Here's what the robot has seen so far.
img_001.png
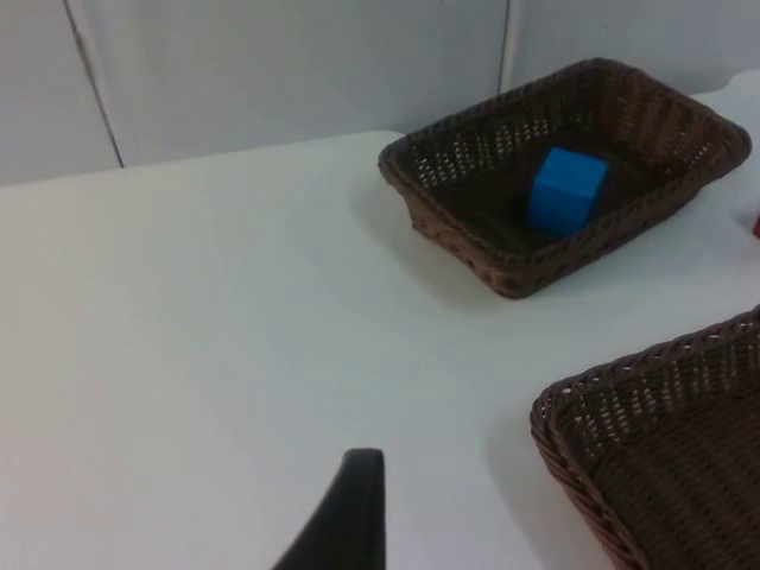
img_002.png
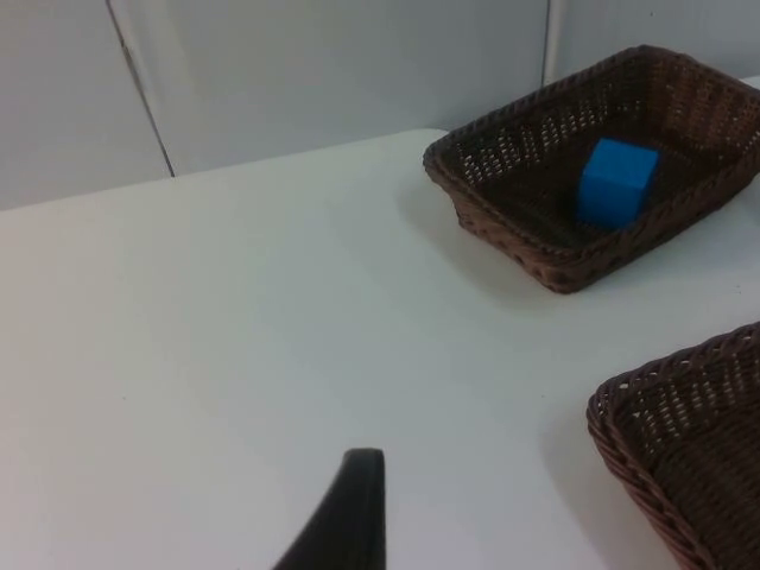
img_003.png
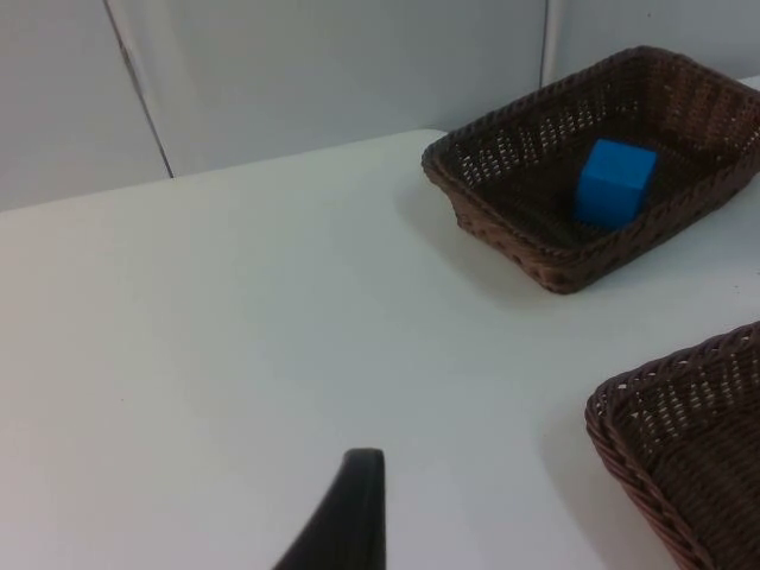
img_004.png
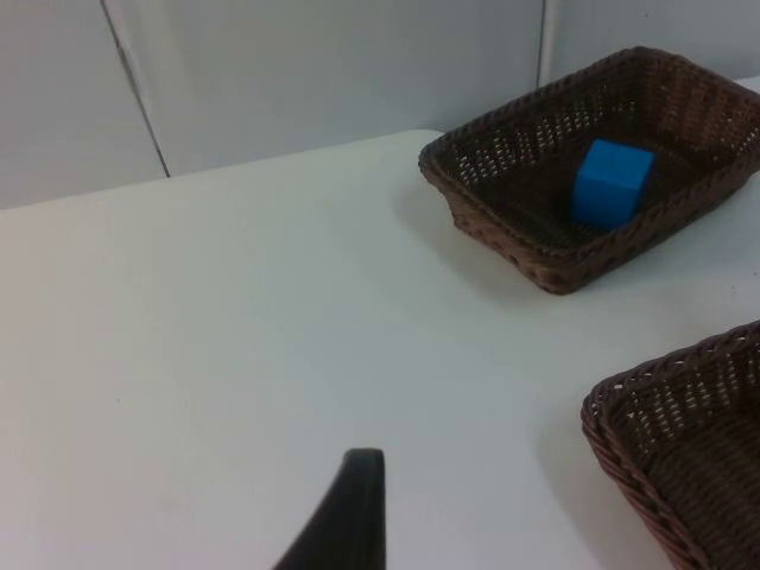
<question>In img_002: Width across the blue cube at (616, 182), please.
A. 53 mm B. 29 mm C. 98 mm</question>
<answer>A</answer>
